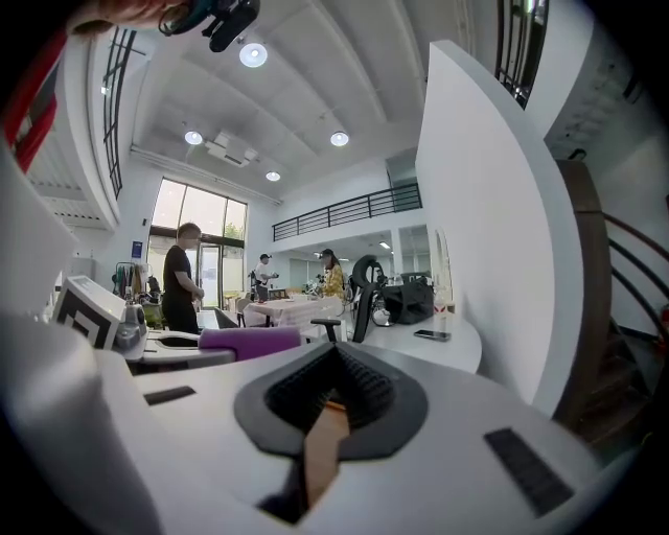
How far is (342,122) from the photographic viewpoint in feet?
10.86

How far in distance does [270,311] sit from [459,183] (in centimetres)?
181.6

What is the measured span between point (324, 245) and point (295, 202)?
77.53 inches

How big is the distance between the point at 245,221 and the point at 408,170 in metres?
5.40

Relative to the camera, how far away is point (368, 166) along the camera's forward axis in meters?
4.03

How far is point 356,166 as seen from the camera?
4.19m

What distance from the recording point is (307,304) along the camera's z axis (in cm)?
164.1

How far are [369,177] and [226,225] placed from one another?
14.823 ft

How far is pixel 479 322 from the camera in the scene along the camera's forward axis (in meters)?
0.61

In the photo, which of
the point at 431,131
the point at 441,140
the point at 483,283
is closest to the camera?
the point at 483,283

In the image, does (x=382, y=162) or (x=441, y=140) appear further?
(x=382, y=162)

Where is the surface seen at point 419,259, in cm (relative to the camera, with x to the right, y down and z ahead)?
(234.0, -15.6, 424.8)

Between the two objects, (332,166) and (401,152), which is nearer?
(401,152)

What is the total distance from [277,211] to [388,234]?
4093 millimetres

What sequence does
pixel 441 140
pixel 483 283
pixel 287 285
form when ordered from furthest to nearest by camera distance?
pixel 287 285 > pixel 441 140 > pixel 483 283

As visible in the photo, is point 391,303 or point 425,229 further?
point 425,229

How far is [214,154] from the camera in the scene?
3079mm

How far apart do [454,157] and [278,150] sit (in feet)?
16.20

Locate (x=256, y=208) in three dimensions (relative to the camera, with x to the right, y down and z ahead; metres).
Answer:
(-2.798, -1.948, 4.916)

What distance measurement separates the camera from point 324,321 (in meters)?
1.07

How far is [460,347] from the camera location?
1.405 ft

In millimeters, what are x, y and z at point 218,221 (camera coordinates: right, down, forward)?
(-3634, -1348, 4072)

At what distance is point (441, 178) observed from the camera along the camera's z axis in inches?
42.41
